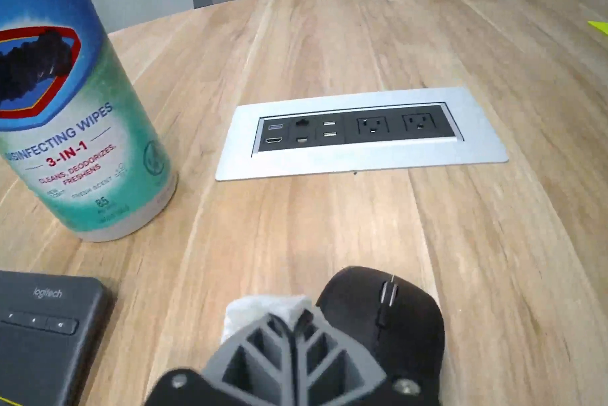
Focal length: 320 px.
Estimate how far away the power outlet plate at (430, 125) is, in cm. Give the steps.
True size ≈ 24.9 cm
Opposite edges: (225, 141), (490, 123)
Apparent size = sqrt((490 - 225)^2 + (141 - 123)^2) = 266 px
Distance from the camera = focal length * true size / apparent size = 320 * 24.9 / 266 = 30.0 cm
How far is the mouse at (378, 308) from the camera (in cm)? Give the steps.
True size ≈ 6.8 cm
Opposite edges: (337, 272), (441, 364)
Apparent size = sqrt((441 - 337)^2 + (364 - 272)^2) = 139 px
Distance from the camera = focal length * true size / apparent size = 320 * 6.8 / 139 = 15.7 cm
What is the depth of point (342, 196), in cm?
24.8
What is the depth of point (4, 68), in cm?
14.3
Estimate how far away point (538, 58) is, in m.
0.349
